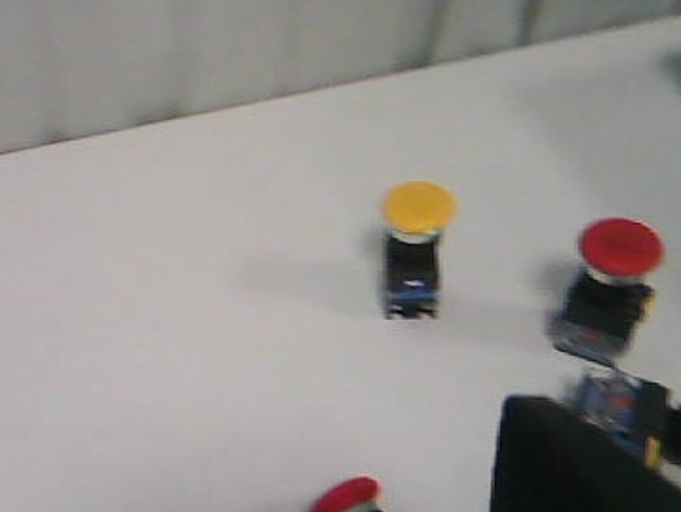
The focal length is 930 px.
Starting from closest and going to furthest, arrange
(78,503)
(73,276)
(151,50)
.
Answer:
(78,503) < (73,276) < (151,50)

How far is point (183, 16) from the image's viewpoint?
609 mm

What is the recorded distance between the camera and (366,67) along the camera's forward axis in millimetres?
696

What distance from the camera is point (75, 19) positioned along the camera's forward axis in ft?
1.919

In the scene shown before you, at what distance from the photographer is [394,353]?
52.0cm

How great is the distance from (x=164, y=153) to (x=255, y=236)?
0.362 feet

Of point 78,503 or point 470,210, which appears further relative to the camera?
point 470,210

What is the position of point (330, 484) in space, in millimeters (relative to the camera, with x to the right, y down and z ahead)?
(-6, 111, 462)

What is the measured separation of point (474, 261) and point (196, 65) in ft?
0.781

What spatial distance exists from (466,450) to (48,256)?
0.283m

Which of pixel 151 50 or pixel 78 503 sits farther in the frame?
pixel 151 50

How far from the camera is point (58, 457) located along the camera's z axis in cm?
47.2

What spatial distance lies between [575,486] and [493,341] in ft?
1.434

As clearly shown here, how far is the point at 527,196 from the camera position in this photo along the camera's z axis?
23.90 inches

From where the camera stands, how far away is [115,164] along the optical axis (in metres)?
0.638

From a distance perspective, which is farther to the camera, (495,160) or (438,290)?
(495,160)

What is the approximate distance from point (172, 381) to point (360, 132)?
24.1cm

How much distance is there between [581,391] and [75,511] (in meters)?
0.252

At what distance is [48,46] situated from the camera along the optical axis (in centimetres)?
59.4

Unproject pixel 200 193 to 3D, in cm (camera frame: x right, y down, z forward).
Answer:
(-9.3, -4.2, 61.6)

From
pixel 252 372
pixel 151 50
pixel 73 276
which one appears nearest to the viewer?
pixel 252 372

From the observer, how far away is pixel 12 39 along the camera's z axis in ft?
1.904

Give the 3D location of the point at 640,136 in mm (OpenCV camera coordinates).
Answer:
(198, -80, 647)
